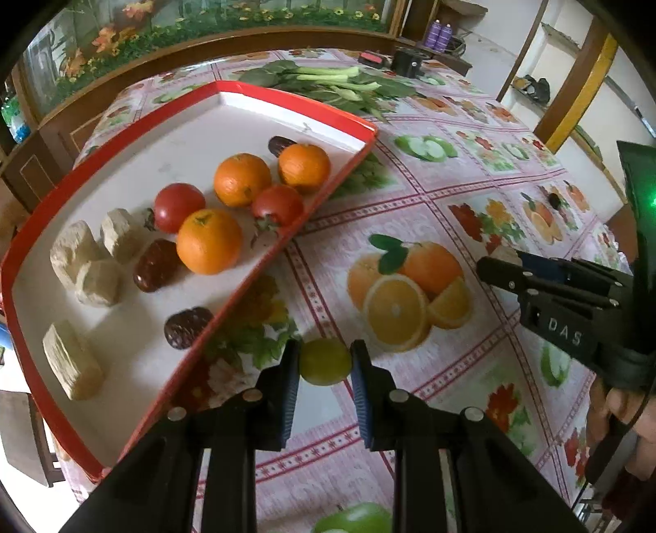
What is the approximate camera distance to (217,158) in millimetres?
172

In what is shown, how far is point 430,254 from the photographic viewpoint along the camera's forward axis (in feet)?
0.54

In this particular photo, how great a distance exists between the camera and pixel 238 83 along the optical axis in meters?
0.19

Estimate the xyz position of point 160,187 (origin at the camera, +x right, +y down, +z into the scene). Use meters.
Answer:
(-0.124, -0.072, 0.151)

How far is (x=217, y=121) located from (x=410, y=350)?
263mm

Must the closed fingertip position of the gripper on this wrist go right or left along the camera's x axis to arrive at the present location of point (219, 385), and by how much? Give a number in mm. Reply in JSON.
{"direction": "left", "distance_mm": 53}

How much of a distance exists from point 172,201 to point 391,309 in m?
0.14

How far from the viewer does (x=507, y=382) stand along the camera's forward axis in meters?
0.13

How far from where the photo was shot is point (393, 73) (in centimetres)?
35.6

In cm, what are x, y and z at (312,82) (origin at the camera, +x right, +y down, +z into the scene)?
(-1.5, -24.9, 24.1)

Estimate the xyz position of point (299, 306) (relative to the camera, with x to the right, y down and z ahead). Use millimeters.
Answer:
(-14, 13, 137)

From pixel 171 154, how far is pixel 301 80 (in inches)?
8.21

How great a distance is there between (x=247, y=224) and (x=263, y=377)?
94 millimetres

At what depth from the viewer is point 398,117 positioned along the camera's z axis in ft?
0.81

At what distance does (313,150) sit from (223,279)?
0.316ft

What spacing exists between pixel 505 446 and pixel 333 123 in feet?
0.79

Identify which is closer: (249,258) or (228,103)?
(249,258)

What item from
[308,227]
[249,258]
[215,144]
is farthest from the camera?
[215,144]

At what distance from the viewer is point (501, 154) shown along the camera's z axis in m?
0.27

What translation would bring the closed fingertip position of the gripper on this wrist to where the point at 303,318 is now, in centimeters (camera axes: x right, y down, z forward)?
(-1.1, -1.5, 0.4)

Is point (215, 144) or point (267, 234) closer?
point (267, 234)

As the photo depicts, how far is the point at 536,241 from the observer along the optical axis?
0.644 feet

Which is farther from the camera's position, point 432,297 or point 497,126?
point 497,126

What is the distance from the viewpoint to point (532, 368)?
136 mm

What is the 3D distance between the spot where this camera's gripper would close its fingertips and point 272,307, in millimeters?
35

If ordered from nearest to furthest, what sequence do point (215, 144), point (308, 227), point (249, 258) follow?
1. point (249, 258)
2. point (308, 227)
3. point (215, 144)

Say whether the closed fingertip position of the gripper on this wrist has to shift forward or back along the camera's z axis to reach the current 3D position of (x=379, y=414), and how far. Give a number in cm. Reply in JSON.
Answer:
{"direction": "back", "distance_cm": 5.9}
